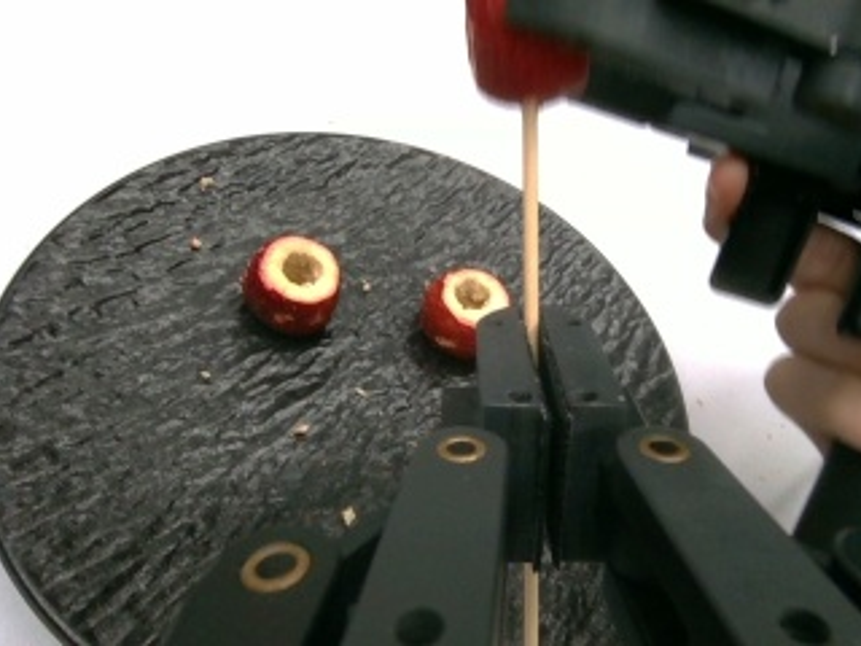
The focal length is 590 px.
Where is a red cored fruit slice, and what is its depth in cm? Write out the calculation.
Pixel: (291, 275)
Opposite edges: (250, 262), (334, 304)
Apparent size = sqrt((334 - 250)^2 + (304 - 262)^2) = 94 px
True size: about 2.8 cm
Distance from the camera = focal length * true size / apparent size = 590 * 2.8 / 94 = 17.6 cm
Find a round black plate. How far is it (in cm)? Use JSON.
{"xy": [146, 397], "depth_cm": 15.6}
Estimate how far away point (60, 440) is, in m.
0.14
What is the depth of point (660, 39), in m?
0.08
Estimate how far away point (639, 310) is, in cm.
22.9
